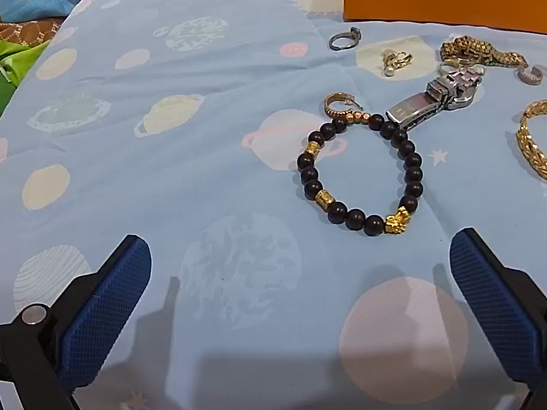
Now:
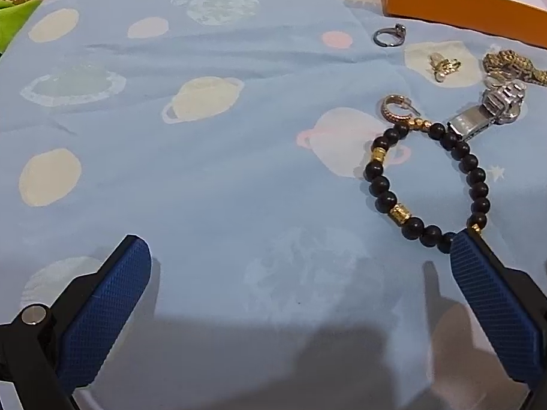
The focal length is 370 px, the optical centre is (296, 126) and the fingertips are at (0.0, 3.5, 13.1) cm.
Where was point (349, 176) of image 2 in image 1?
[283, 169]
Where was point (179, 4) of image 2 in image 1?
[160, 35]
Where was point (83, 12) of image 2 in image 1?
[80, 51]
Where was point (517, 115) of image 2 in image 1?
[471, 99]
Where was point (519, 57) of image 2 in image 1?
[477, 41]
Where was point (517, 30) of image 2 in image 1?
[485, 17]
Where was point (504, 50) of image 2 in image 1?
[461, 37]
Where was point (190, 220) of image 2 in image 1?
[146, 215]
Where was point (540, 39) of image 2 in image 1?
[510, 22]
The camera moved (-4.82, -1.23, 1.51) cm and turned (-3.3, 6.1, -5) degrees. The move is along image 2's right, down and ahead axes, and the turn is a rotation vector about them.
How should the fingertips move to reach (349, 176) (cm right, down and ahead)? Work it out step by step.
Match in image 1: (283, 169)
Lens distortion: small
Corrected for the turn = (283, 169) rotated by (3.3, -6.1, 5) degrees = (241, 145)
Parallax in x = 241 - 349 = -108 px
Pixels from centre = 241 - 296 = -55 px
Depth = (focal length * move right - pixels from centre * move ahead) / parallax = (370 * (-4.82) - (-55) * 1.51) / (-108) = (-1783.4 - (-83.05)) / (-108) = -1700.35 / (-108) = 15.7 cm
Right of the camera = (x - centre x) * depth / focal length = (349 - 296) * 15.7 / 370 = 2.2 cm
Down from the camera = (y - centre y) * depth / focal length = (176 - 126) * 15.7 / 370 = 2.1 cm
Offset = (right, down, depth) - fingertips = (2.2, 2.1, 15.7) - (0.0, 3.5, 13.1) = (2.2, -1.4, 2.6) cm
If I closed now, would that point be between the fingertips? no
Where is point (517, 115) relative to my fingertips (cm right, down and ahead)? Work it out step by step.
Match in image 1: (471, 99)
Lens distortion: too large to triangulate
Depth by eye ≈ 18.4 cm
Right of the camera ≈ 12.6 cm
Down from the camera ≈ -0.7 cm
Offset = (right, down, depth) - fingertips = (12.6, -0.7, 18.4) - (0.0, 3.5, 13.1) = (12.6, -4.2, 5.3) cm
If I closed now, would that point be between the fingertips? no
